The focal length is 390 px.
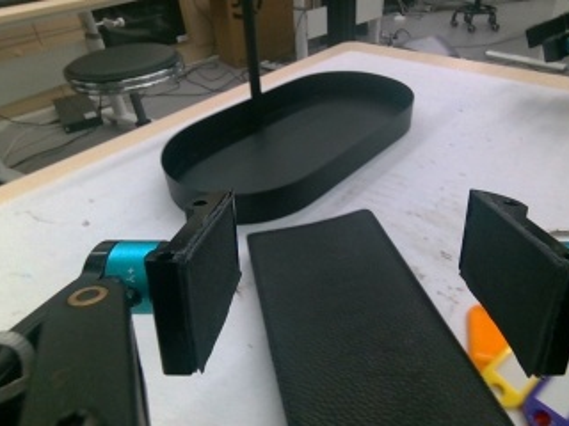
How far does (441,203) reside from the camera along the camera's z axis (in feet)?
1.01

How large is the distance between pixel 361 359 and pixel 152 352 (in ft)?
0.39

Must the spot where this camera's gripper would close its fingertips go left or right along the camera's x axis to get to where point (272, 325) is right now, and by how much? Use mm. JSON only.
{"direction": "left", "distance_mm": 25}

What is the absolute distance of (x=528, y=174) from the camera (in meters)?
0.33

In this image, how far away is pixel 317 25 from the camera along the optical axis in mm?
2109

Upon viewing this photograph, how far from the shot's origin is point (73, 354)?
0.06 metres

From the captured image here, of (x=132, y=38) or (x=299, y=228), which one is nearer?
(x=299, y=228)

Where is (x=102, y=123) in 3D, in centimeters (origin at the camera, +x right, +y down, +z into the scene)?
(-91.3, -45.3, 202.1)

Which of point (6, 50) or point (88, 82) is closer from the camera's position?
point (88, 82)

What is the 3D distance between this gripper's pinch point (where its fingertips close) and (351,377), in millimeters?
102

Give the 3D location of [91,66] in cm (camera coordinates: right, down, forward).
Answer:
(-52.4, -40.1, 109.5)

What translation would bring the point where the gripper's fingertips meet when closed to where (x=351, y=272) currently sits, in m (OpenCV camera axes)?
(0.022, 0.029, 0.124)

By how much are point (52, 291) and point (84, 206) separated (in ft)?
0.33

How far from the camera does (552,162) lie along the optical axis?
341 millimetres

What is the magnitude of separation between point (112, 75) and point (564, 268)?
1151 millimetres

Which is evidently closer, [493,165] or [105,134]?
[493,165]

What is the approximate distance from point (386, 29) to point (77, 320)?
336.7cm

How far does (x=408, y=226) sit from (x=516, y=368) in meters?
0.12

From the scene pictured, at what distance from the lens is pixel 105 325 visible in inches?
2.47

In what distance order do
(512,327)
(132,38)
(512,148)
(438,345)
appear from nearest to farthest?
(512,327) < (438,345) < (512,148) < (132,38)

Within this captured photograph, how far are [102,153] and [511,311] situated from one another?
0.48 meters

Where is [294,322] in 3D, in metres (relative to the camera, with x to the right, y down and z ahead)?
(0.006, 0.060, 0.212)

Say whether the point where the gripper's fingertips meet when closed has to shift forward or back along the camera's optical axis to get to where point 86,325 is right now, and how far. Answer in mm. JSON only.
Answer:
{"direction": "back", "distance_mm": 49}

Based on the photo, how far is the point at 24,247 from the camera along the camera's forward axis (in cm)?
31.5

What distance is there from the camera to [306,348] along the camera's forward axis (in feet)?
0.65

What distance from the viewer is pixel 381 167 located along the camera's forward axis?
35.9cm

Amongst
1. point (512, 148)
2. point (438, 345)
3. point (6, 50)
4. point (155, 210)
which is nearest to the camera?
point (438, 345)
